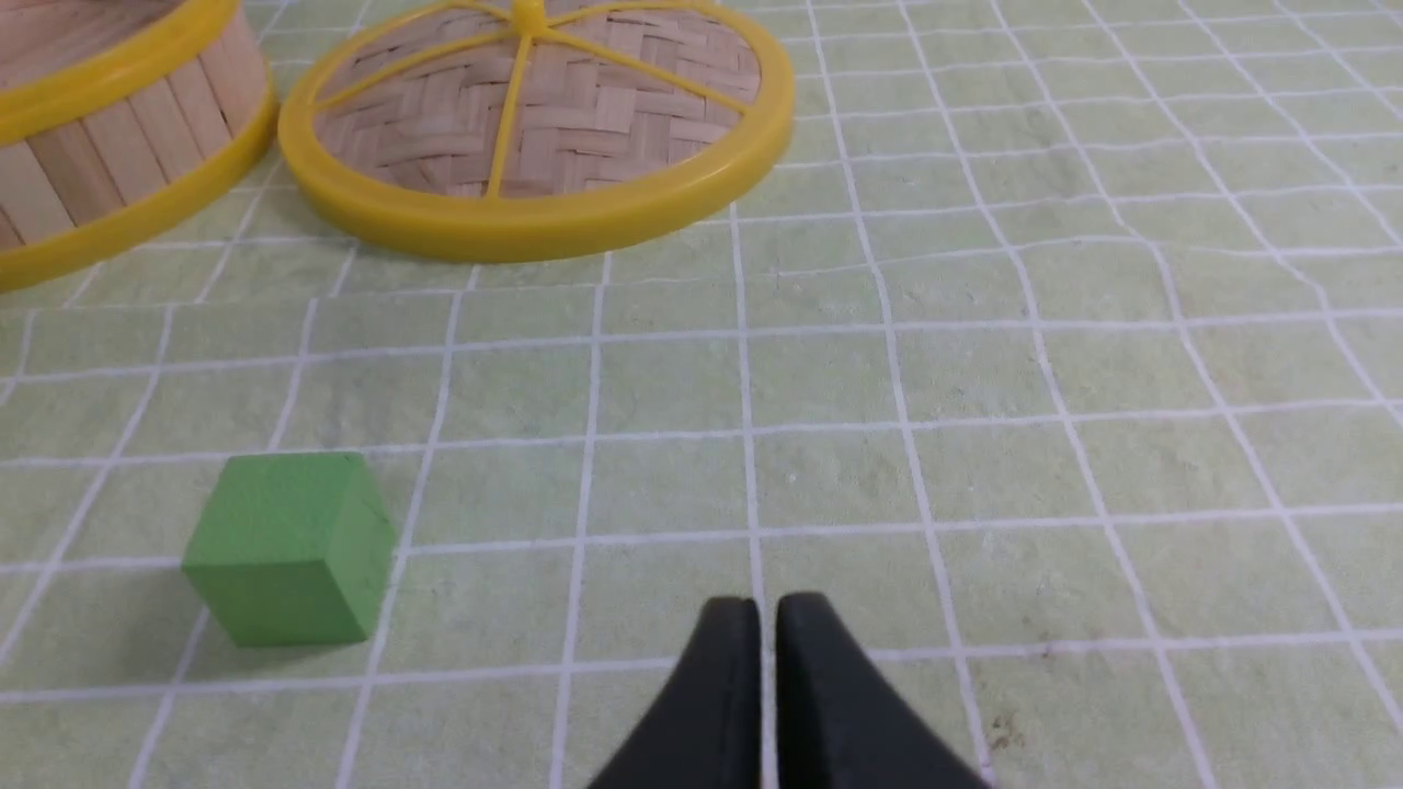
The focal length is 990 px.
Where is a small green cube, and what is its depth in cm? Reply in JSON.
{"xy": [289, 549], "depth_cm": 23.0}
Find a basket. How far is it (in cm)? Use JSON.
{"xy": [138, 105], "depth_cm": 37.3}
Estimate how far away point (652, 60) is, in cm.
42.5
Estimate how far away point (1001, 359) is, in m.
0.32
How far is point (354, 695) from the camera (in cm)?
24.2
